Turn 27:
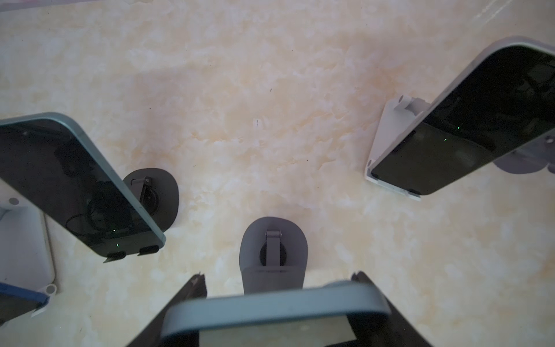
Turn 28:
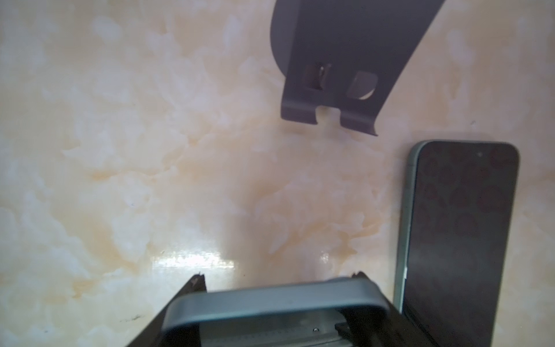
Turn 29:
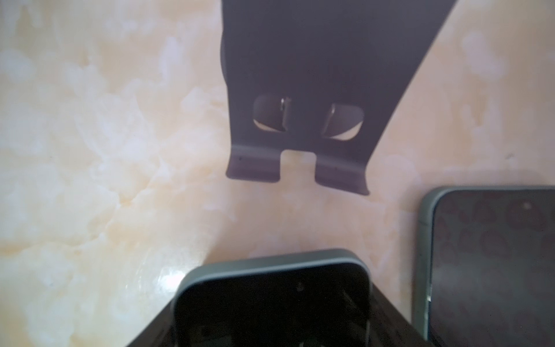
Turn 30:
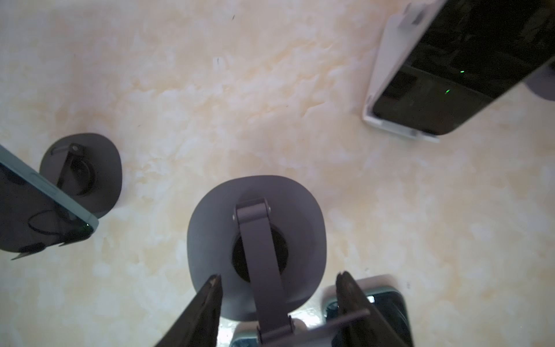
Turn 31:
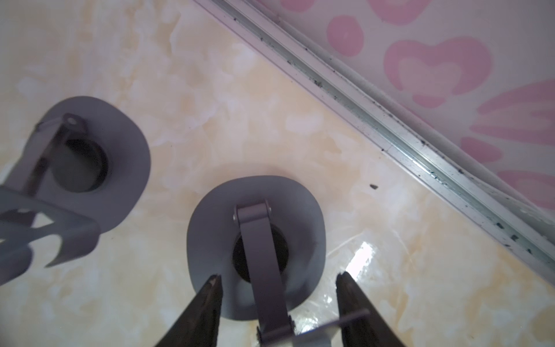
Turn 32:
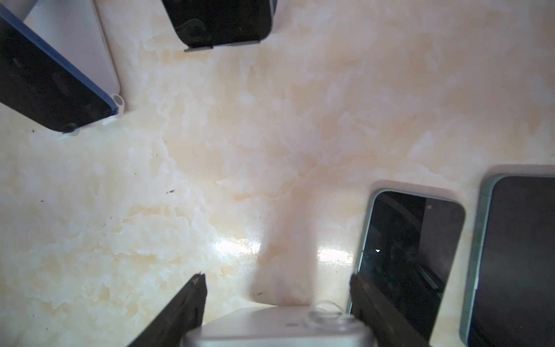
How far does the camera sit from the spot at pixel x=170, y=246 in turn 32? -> Around 204 mm.
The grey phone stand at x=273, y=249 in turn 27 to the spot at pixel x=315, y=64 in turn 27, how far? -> Around 240 mm.
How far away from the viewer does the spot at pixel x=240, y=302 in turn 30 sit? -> Around 113 mm.
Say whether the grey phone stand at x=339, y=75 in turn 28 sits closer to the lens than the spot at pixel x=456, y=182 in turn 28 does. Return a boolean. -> True
